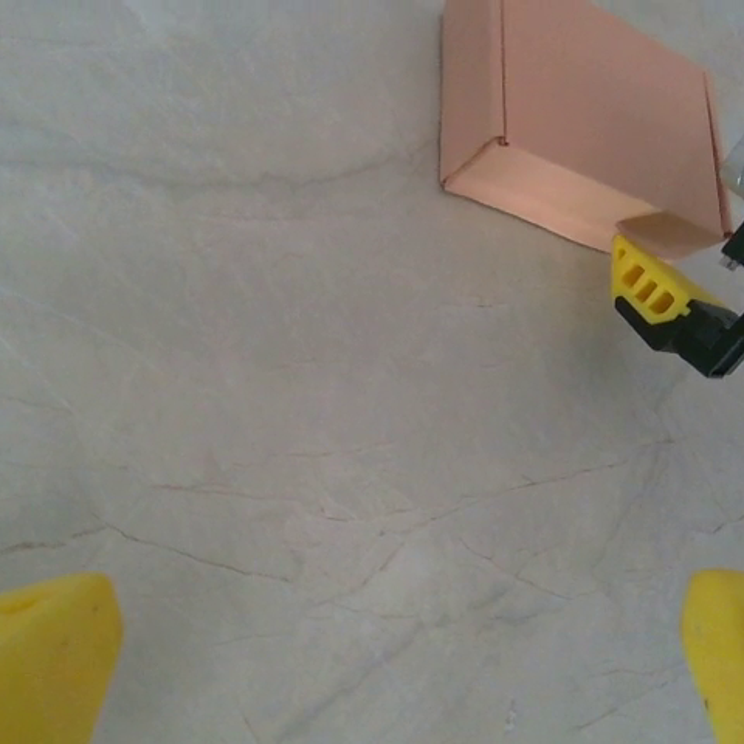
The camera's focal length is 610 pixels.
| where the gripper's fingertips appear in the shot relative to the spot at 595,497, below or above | Below. |
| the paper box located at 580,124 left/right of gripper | Right. |
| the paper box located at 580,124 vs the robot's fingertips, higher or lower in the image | Higher. |
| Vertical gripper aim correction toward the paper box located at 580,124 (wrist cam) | Up. |
